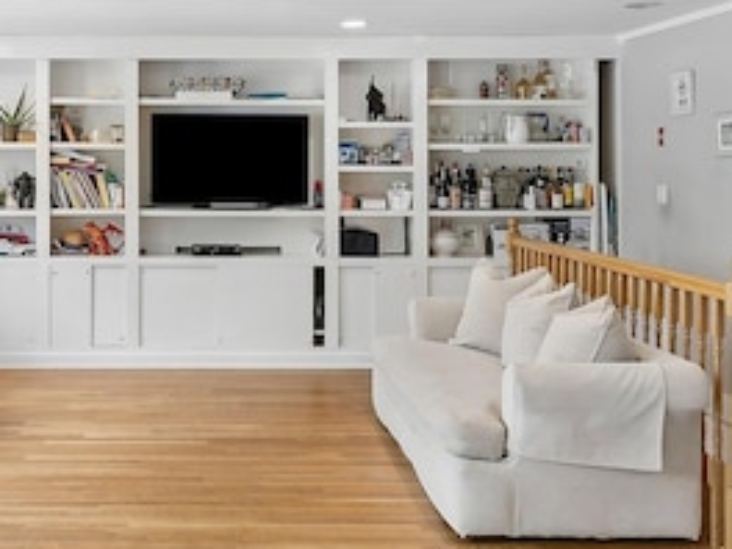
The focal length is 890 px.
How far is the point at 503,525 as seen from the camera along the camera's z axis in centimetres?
352

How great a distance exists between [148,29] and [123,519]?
3207 mm

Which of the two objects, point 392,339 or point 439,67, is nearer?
point 392,339

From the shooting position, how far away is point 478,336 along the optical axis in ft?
15.6

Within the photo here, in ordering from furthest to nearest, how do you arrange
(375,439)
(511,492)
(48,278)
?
(48,278) → (375,439) → (511,492)

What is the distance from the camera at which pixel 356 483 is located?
4.01 m

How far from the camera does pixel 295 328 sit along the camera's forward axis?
20.2 ft

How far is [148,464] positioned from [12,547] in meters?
0.99

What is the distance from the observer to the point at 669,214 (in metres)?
5.99

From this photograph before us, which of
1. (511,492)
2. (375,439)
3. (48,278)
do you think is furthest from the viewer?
(48,278)

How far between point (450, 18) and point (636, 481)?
292 cm

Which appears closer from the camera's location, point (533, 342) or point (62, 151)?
point (533, 342)

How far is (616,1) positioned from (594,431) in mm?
2677

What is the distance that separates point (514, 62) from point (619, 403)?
371 centimetres

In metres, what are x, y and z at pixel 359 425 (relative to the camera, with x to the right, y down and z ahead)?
(-0.06, 0.78, 4.87)

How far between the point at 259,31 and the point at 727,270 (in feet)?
10.1

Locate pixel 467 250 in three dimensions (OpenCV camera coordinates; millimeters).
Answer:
(677, -186, 6588)

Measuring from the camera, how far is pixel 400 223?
652 centimetres

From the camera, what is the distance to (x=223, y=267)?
237 inches

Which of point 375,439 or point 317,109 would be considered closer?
point 375,439

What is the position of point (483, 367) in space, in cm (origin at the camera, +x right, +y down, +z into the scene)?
(51, 41, 435)

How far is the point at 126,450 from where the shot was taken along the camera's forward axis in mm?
4230

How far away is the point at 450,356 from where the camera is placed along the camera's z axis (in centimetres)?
452
